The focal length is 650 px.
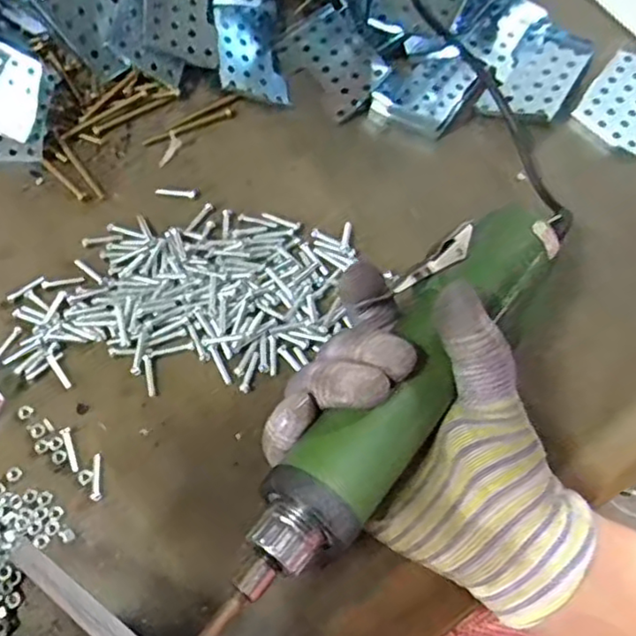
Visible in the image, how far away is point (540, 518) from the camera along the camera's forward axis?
281mm

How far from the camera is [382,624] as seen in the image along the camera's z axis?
0.299m

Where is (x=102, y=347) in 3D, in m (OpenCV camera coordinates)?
(-0.115, 0.016, 0.332)

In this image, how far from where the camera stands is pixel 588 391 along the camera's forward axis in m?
0.390

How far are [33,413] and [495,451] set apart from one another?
0.713ft

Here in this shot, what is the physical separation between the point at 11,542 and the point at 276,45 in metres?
0.335

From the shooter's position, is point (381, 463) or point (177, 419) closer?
point (381, 463)

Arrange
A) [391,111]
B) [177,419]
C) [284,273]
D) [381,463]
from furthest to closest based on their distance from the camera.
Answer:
[391,111] → [284,273] → [177,419] → [381,463]

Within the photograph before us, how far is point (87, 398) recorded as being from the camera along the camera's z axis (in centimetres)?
31.9

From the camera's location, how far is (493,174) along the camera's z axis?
436mm

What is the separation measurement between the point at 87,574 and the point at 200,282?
0.160 m

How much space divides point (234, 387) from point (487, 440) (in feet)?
0.416

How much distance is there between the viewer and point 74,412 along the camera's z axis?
314mm

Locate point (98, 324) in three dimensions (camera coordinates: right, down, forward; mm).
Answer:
(-118, 4, 336)

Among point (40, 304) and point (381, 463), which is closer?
point (381, 463)

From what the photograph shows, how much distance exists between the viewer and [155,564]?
288 mm

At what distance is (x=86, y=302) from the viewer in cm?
33.8

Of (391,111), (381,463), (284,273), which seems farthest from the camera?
(391,111)

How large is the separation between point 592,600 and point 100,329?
0.261m

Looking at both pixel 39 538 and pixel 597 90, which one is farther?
pixel 597 90

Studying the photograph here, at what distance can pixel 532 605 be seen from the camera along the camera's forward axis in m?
0.290

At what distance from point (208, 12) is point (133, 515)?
0.978 feet

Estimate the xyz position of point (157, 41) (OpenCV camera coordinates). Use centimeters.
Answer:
(-9.6, -15.9, 38.9)
